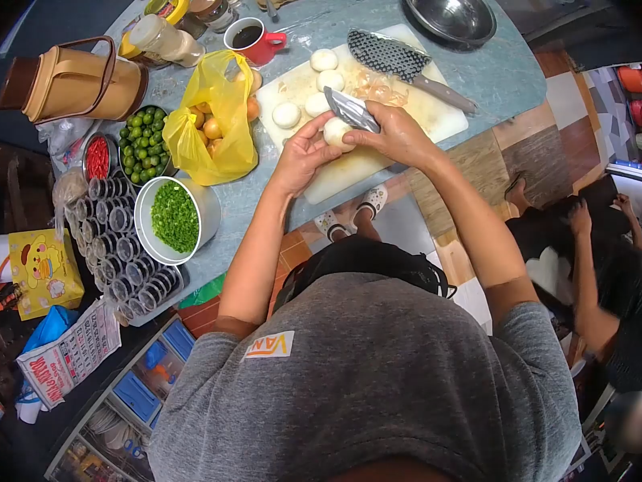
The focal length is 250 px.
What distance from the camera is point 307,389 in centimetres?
15.7

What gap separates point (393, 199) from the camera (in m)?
1.206

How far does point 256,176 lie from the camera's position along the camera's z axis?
1.504 ft

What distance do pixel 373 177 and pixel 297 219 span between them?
165 mm

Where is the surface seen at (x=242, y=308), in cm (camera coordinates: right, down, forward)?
(-10.9, 9.3, 31.9)

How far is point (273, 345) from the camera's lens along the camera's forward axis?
19.5cm

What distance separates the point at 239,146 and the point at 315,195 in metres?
0.162

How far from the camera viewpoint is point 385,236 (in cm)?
131.1

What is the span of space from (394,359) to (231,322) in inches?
8.84

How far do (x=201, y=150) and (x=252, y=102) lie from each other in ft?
0.493

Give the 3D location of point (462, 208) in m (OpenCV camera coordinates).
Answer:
(0.175, -0.041, 0.267)

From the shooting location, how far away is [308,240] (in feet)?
4.280

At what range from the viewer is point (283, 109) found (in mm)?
370

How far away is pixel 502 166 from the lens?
106.4cm

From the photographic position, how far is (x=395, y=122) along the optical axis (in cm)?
26.4

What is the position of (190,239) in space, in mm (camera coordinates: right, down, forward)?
(-254, -5, 431)
